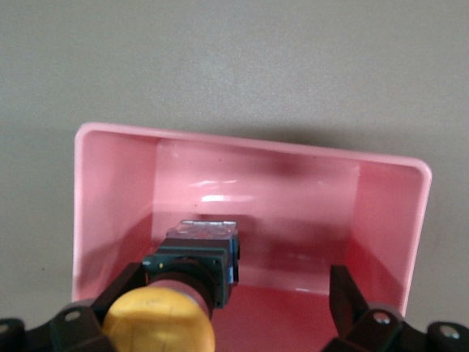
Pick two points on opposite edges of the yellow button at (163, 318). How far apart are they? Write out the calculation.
Actual span ≈ 3.4 cm
Edges: (105, 318), (208, 318)
Span in pixels = 208 − 105 = 103 px
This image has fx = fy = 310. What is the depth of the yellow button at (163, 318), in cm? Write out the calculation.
Depth = focal length × actual span / span in pixels = 310 × 3.4 / 103 = 10.2 cm
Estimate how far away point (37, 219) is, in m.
0.207
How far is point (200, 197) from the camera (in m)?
0.201
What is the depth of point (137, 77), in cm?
19.3
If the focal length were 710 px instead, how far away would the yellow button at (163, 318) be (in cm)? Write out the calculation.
Depth = focal length × actual span / span in pixels = 710 × 3.4 / 103 = 23.4 cm
